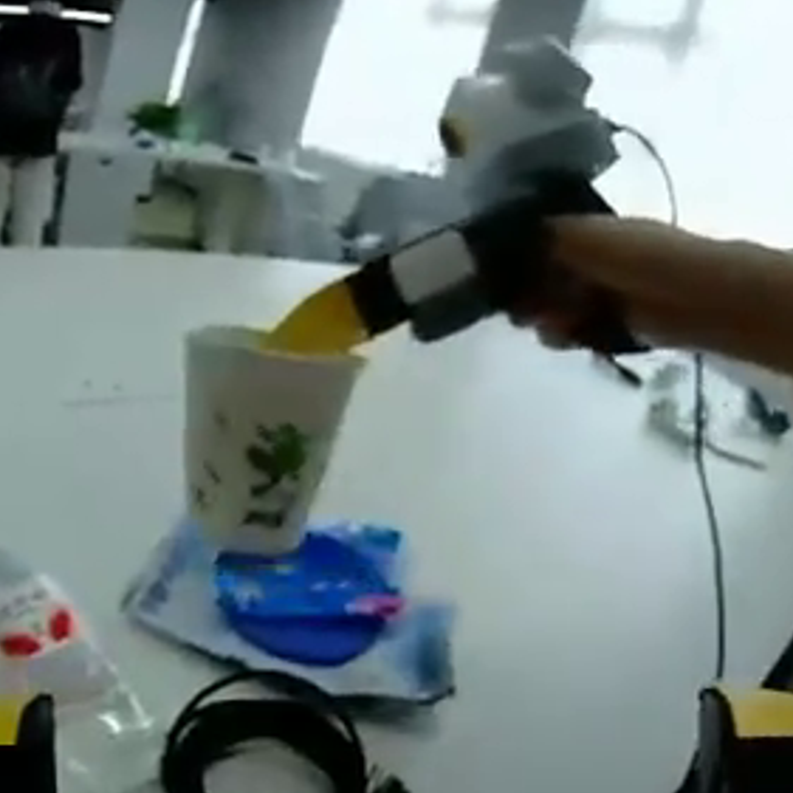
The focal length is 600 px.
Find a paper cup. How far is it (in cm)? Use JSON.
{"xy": [263, 413], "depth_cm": 21.7}
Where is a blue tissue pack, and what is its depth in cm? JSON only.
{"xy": [320, 613], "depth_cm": 38.5}
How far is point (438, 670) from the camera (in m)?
0.36
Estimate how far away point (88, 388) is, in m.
0.59
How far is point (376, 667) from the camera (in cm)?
37.2
